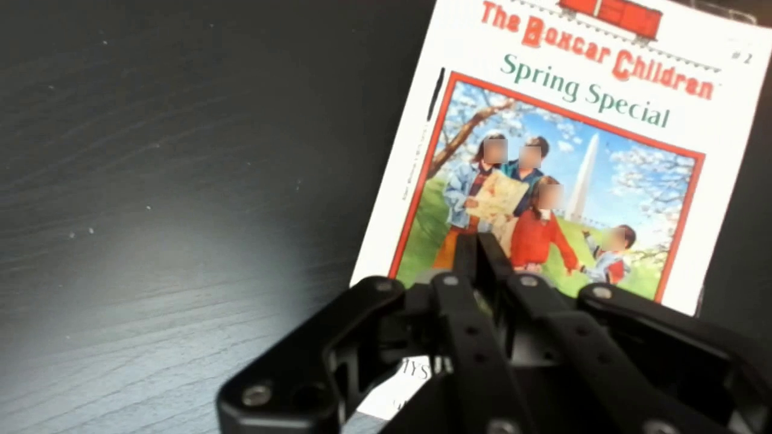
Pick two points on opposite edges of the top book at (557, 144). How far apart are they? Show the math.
Physical size ≈ 14.7 cm
Opposite edges: (397, 129), (740, 162)
Apparent size = √((740 − 397)² + (162 − 129)²) = 345 px
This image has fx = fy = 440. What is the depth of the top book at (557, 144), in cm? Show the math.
Distance from the camera = focal length × physical size / apparent size = 440 × 14.7 / 345 = 18.7 cm
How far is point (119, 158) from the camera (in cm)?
19.1
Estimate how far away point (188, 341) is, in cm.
19.5
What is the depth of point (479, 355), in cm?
8.9
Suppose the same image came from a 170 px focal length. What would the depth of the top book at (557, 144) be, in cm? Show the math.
Distance from the camera = focal length × physical size / apparent size = 170 × 14.7 / 345 = 7.2 cm
